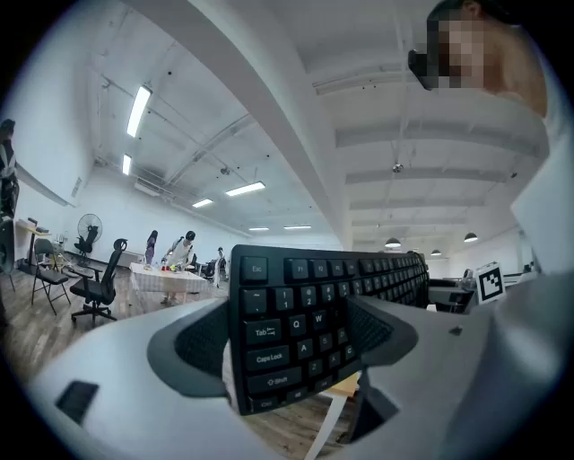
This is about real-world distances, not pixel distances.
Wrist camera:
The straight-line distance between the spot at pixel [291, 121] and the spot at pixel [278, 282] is 3.5 feet.
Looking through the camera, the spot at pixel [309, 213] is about 18.6 feet away.
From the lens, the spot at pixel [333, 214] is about 7.0 feet away.
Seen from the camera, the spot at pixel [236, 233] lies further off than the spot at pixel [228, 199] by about 6.5 feet.
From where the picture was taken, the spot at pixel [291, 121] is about 2.6 feet away.
